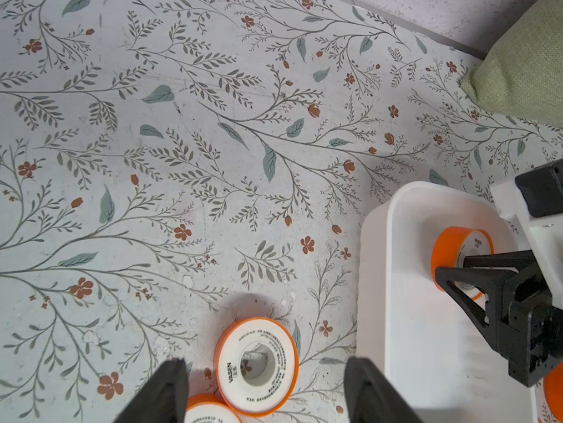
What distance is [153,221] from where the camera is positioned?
0.274m

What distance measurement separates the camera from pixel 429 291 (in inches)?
13.64

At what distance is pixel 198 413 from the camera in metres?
0.238

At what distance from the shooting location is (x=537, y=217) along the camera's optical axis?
22.1 centimetres

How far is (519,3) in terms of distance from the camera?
0.441 meters

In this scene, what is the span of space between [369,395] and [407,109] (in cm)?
39.0

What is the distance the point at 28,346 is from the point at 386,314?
27.9cm

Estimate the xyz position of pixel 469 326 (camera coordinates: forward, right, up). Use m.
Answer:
(0.352, 0.210, -0.120)

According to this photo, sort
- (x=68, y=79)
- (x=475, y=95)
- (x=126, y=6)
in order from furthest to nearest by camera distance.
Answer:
(x=475, y=95) > (x=126, y=6) > (x=68, y=79)

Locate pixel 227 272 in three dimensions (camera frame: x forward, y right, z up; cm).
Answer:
(28.7, -5.2, -5.3)

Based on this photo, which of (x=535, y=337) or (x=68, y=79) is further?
(x=68, y=79)

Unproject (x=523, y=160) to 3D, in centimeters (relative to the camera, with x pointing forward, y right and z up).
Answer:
(45.0, 35.1, 7.0)

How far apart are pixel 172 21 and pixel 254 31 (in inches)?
3.54

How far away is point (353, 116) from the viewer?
1.210ft

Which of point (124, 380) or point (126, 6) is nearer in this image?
point (124, 380)

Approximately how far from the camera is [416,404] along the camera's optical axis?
31.4cm

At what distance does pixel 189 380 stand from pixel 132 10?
13.36 inches

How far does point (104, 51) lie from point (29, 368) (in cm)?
26.3

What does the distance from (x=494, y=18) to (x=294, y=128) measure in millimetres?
383

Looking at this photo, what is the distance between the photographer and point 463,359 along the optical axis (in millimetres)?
341

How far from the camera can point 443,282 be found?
0.307 metres

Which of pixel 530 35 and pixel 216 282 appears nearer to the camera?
pixel 216 282

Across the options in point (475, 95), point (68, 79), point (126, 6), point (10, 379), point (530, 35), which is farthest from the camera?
point (475, 95)
